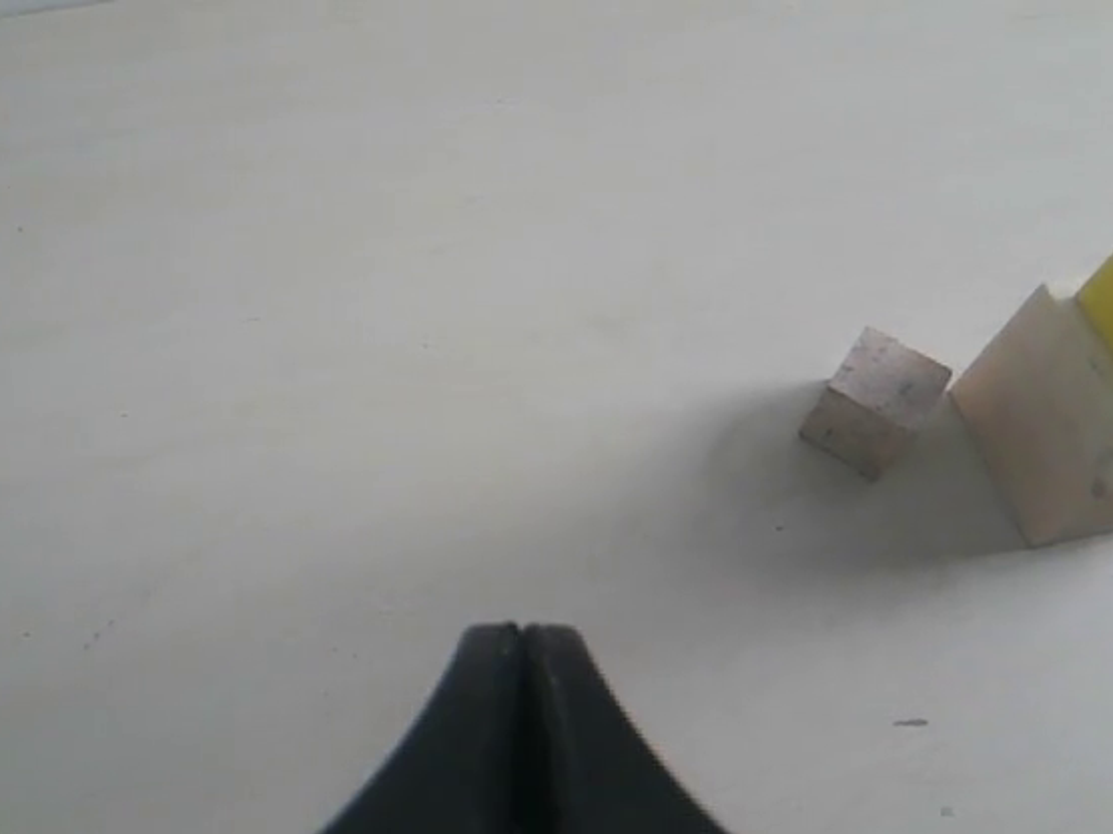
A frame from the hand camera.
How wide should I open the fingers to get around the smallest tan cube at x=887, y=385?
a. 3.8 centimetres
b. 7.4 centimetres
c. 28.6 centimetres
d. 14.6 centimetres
a. 3.8 centimetres
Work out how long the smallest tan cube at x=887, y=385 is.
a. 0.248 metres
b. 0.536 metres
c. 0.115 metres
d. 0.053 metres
d. 0.053 metres
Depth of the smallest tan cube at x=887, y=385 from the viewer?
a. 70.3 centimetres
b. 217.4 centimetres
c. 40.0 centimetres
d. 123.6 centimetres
c. 40.0 centimetres
